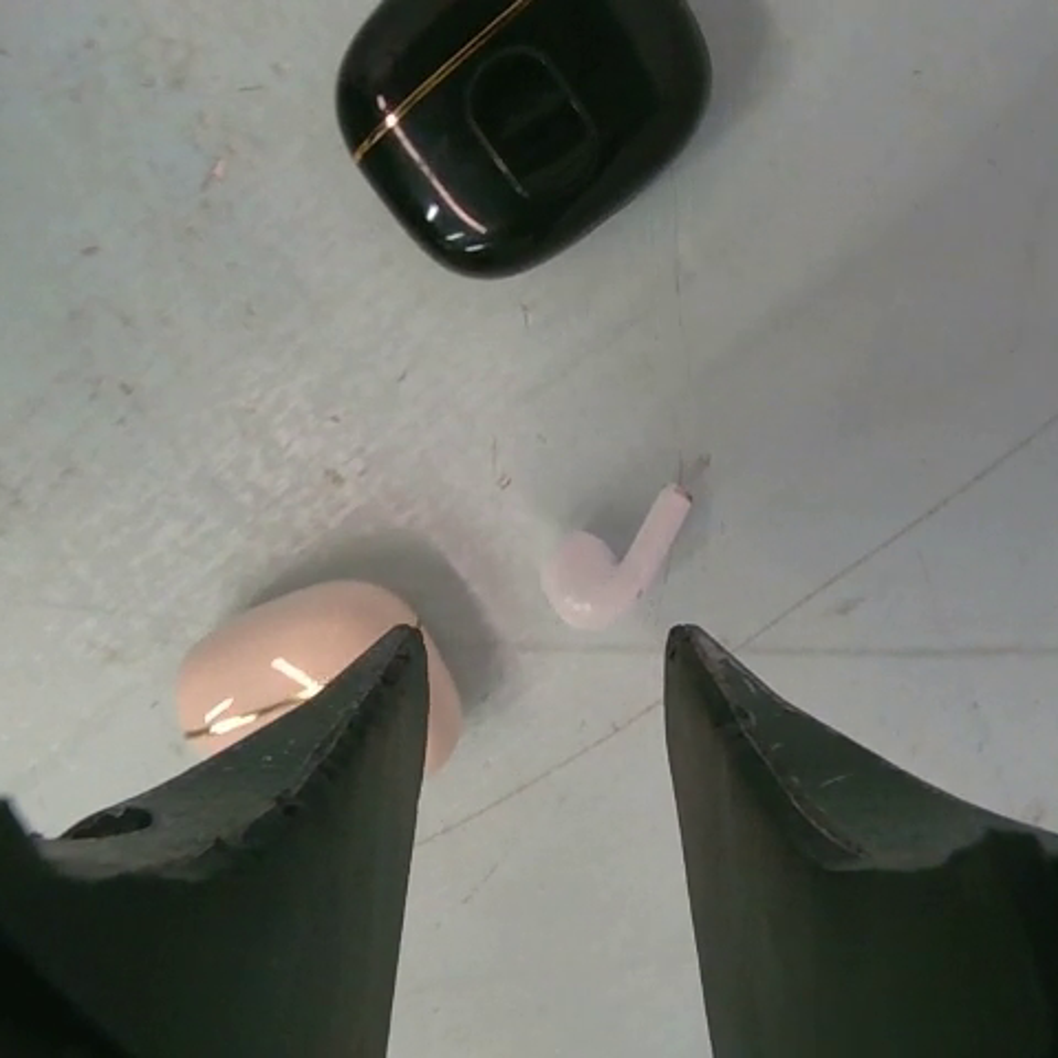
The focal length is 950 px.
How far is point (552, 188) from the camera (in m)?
0.140
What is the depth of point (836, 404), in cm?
16.6
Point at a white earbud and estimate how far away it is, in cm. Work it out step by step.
Pixel: (594, 585)
Endpoints: (558, 613), (681, 490)
Span in the image = √((681 - 558)² + (613 - 490)²) = 174 px
Real span ≈ 3.1 cm
Distance from the camera = focal length · real span / span in the image = 950 · 3.1 / 174 = 16.9 cm
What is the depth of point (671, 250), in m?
0.161
